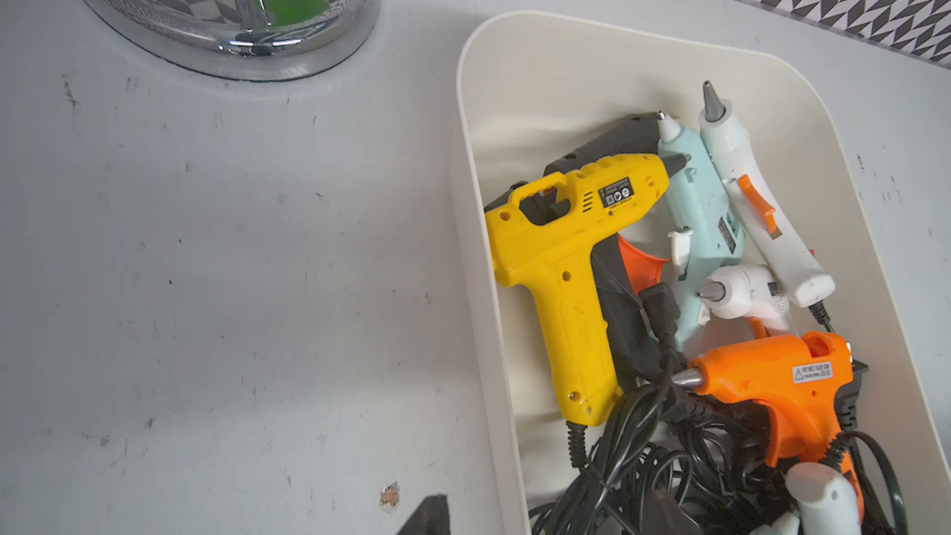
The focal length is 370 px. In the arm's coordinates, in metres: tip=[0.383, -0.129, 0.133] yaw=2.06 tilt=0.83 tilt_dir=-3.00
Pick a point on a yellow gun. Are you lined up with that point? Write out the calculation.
Yellow gun: at (613, 191)
Going straight down, the gripper lands at: (437, 442)
Offset right in the picture ≈ 0.077 m
Offset up in the picture ≈ 0.120 m
Picture right, in the arm's axes = (cos(yaw), sin(yaw)) = (cos(2.06), sin(2.06)) = (-0.470, 0.883)
Picture up, in the arm's axes = (-sin(yaw), cos(yaw)) = (-0.883, -0.470)
Move = offset right × picture right + offset up × picture up = 0.077 × (-0.470, 0.883) + 0.120 × (-0.883, -0.470) = (-0.142, 0.012) m
Goal = tip + move = (0.383, -0.129) + (-0.142, 0.012) = (0.241, -0.117) m
Length of the move = √((-0.142)² + 0.012²) = 0.143 m
Lined up (within 0.02 m)? 0.143 ≥ 0.02, so no
